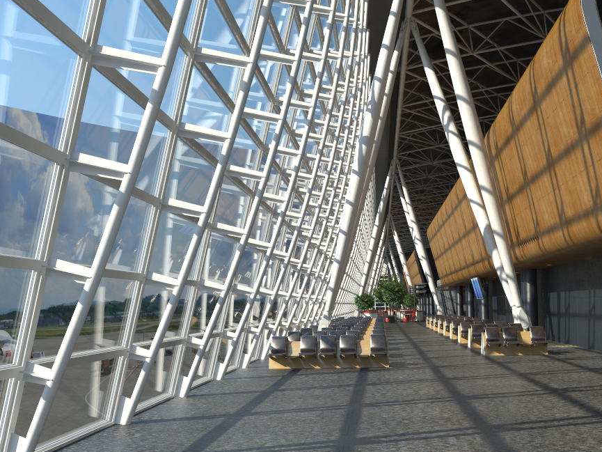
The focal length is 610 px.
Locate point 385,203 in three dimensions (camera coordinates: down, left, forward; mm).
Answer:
(-2109, -8259, 60496)

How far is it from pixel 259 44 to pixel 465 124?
15.2 metres

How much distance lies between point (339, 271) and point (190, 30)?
618 inches

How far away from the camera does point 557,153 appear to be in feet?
53.0

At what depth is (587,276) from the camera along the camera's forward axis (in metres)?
20.7

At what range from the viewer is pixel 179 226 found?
1025 centimetres

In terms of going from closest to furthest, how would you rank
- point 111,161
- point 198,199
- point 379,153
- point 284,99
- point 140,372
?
point 111,161, point 140,372, point 198,199, point 284,99, point 379,153

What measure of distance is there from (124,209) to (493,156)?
18.9m

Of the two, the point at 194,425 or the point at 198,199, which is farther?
the point at 198,199

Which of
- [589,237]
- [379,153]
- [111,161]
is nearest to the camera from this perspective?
[111,161]

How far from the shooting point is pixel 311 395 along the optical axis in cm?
1123

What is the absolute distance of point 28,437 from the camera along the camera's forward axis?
6102 mm

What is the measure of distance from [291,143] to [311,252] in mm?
10152

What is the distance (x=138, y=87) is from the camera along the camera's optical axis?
26.0ft

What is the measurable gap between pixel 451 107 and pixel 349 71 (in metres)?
32.9

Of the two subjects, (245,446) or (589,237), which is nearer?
(245,446)

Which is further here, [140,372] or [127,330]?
[140,372]

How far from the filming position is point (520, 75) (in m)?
45.6

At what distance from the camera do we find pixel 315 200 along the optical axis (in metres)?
25.3

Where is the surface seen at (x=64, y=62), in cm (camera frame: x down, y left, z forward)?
(-158, 231, 625)

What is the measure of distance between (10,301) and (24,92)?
1975 millimetres

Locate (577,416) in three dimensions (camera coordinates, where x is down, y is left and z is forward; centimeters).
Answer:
(271, -397, 852)

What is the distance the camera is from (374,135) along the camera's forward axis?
2332 cm
